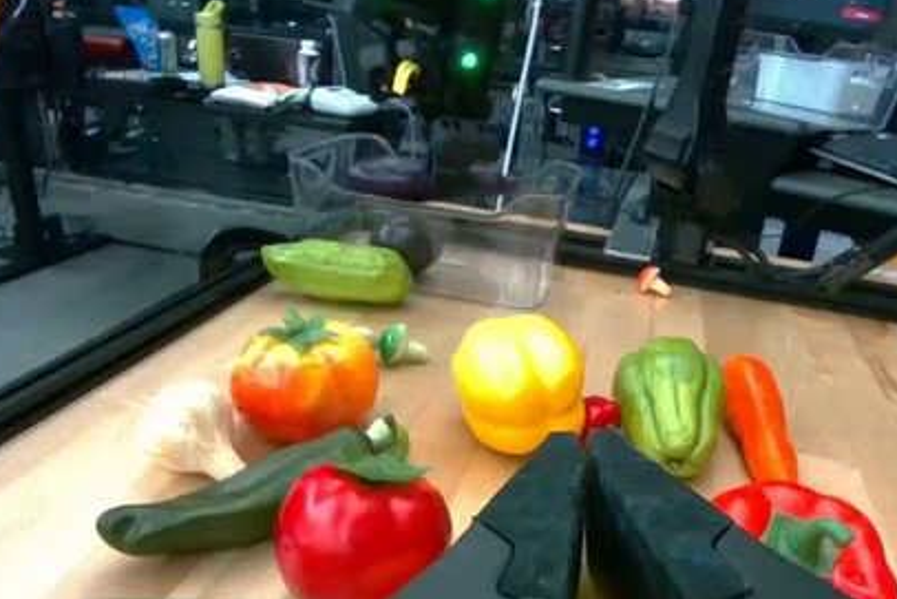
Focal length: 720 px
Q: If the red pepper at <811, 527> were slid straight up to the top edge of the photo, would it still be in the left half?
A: No
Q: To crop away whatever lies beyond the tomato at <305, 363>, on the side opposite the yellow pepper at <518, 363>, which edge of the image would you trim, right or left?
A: Left
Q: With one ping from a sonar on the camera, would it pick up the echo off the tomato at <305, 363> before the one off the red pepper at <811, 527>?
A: No
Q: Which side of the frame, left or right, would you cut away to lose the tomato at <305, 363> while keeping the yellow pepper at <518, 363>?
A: Left
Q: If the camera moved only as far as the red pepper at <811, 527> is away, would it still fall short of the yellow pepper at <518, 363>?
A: Yes
